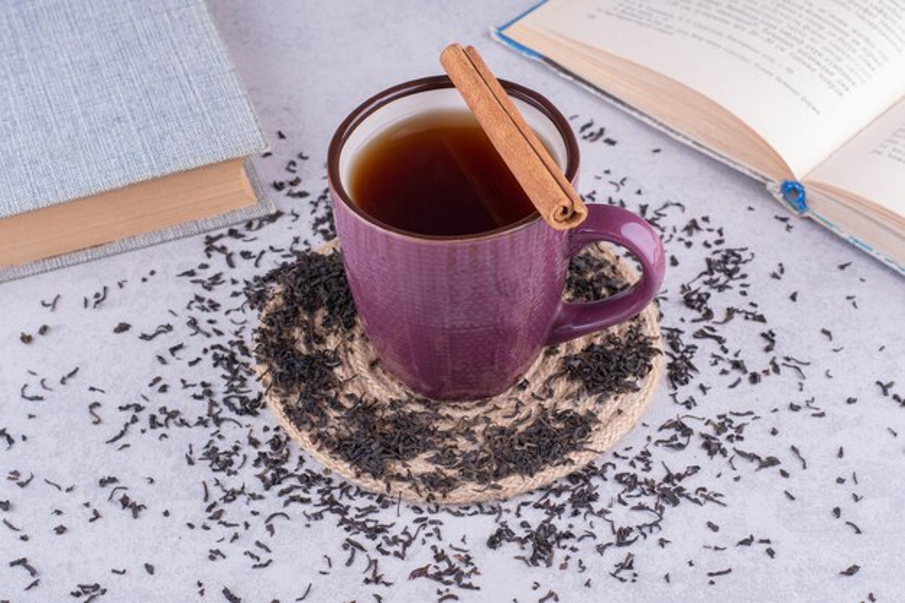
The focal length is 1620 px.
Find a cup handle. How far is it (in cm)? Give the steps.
Location: (625, 300)
Edges: (573, 339), (636, 216)
Size in pixels = sqrt((636 - 573)**2 + (339 - 216)**2) = 138 px
Real size ~ 4.9 cm
Distance = focal length * real size / size in pixels = 1620 * 4.9 / 138 = 57.5 cm
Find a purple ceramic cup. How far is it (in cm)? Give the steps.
Location: (474, 276)
Edges: (330, 184), (593, 331)
Size in pixels = sqrt((593 - 330)**2 + (331 - 184)**2) = 301 px
Real size ~ 10.6 cm
Distance = focal length * real size / size in pixels = 1620 * 10.6 / 301 = 57.0 cm
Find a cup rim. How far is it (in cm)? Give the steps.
Location: (428, 87)
Edges: (327, 159), (576, 142)
Size in pixels = sqrt((576 - 327)**2 + (159 - 142)**2) = 250 px
Real size ~ 8.8 cm
Distance = focal length * real size / size in pixels = 1620 * 8.8 / 250 = 57.0 cm
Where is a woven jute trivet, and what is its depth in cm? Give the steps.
Location: (459, 431)
Edges: (273, 411), (649, 399)
Size in pixels = sqrt((649 - 273)**2 + (411 - 399)**2) = 376 px
Real size ~ 14.1 cm
Distance = focal length * real size / size in pixels = 1620 * 14.1 / 376 = 60.8 cm
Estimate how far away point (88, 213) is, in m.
0.676
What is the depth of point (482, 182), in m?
0.590
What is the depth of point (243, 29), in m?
0.799
